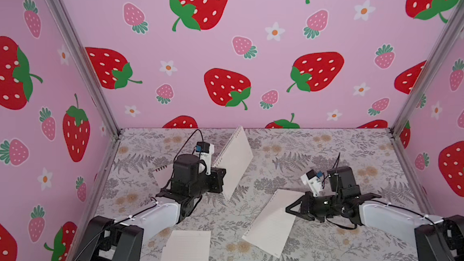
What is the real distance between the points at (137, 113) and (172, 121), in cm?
14.1
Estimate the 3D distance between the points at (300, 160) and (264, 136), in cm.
18.5
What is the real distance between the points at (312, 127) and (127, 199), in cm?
78.3
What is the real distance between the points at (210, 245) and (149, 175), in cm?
36.8
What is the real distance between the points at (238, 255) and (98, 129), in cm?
73.6
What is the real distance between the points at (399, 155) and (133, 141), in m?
1.068
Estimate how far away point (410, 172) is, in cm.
116.1
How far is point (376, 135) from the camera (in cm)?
121.9
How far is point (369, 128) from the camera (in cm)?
125.4
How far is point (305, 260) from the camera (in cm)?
89.1
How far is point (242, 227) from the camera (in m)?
0.962
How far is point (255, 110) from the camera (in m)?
1.197
